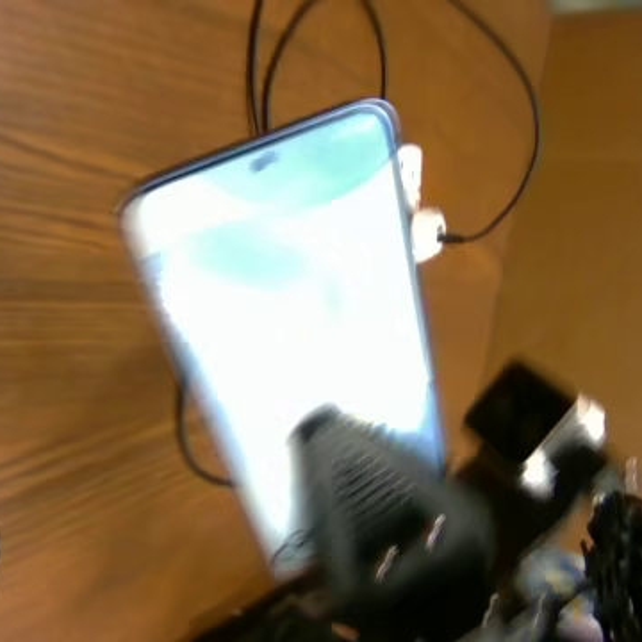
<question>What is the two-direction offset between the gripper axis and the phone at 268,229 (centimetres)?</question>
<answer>left 0.1 cm; up 2.7 cm</answer>
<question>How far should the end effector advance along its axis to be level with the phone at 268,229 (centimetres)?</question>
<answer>approx. 7.5 cm</answer>
